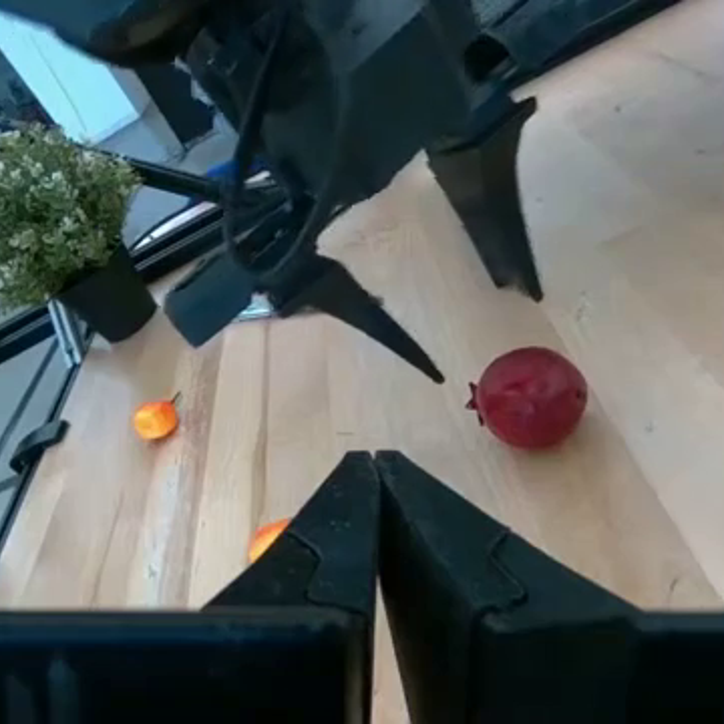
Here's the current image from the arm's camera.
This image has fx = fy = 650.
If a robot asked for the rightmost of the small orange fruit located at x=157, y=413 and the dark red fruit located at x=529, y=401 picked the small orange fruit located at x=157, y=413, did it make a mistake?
Yes
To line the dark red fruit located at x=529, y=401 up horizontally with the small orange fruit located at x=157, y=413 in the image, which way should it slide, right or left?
Left
